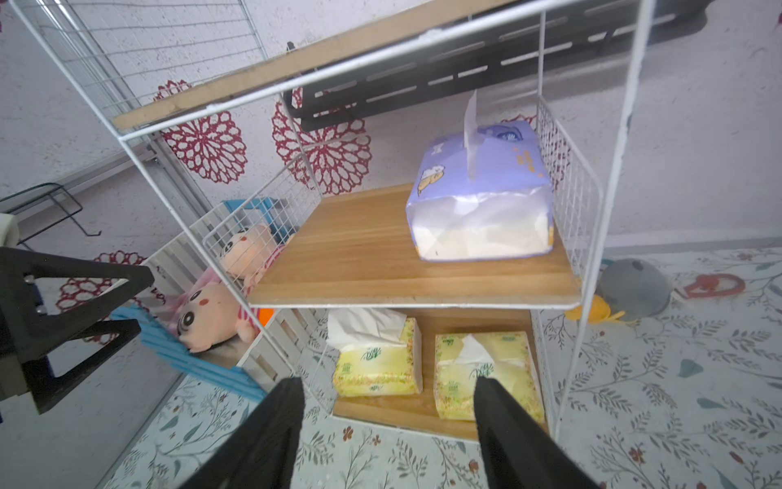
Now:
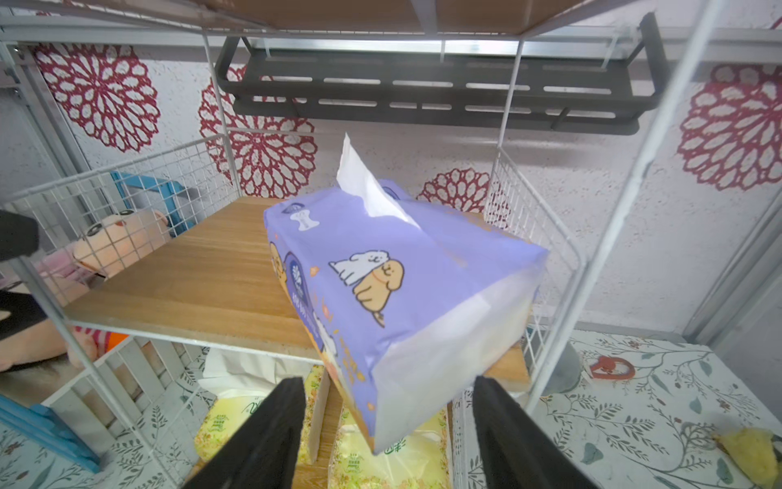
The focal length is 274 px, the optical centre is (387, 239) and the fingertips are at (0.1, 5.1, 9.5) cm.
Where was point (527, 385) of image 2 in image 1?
[579, 296]
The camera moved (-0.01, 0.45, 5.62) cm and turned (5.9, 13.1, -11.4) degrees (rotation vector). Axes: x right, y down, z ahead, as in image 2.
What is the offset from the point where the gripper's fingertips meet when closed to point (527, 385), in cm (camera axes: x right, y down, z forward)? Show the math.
In image 1: (579, 296)
Lens distortion: small
With the camera's turn undone = (579, 296) rotated by (-5.9, -13.1, 11.4) degrees = (486, 346)
Shift in x = 486 - 527 = -41 px
Pixels from centre = 486 - 387 = 99 px
Depth = (focal length × move right - pixels from centre × move ahead) / shift = (274 × (-0.01) - 99 × 5.62) / (-41) = (-2.74 - 556.38) / (-41) = -559.12 / (-41) = 13.6 cm
Right of the camera ≈ 7.0 cm
Down from the camera ≈ 6.7 cm
Offset = (right, down, depth) - fingertips = (7.0, 6.7, 13.6) - (0.1, 5.1, 9.5) = (6.9, 1.6, 4.1) cm
If I closed now, would that point be between the fingertips? no
